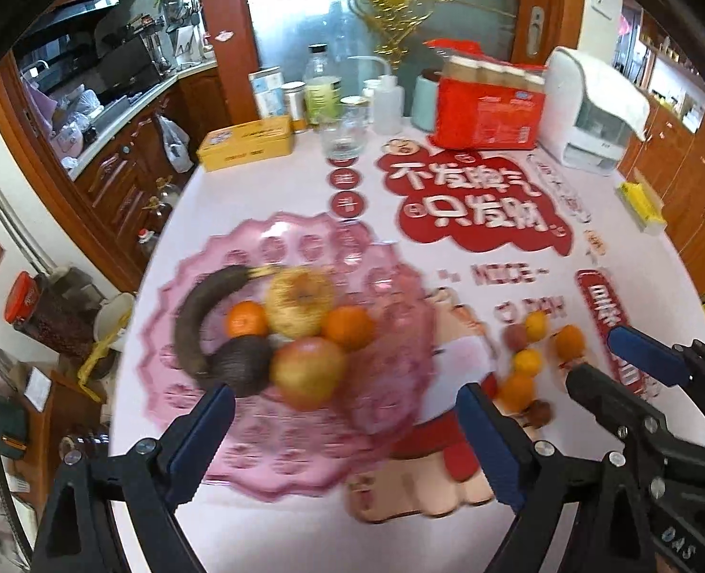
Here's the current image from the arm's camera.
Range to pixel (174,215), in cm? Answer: 43.8 cm.
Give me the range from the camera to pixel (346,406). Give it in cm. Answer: 24.6 cm.
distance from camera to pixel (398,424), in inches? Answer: 7.5 in.
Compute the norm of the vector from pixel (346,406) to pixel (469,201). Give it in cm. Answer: 36.2 cm.
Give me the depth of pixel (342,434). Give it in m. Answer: 0.215 m.
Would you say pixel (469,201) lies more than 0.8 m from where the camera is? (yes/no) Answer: No.
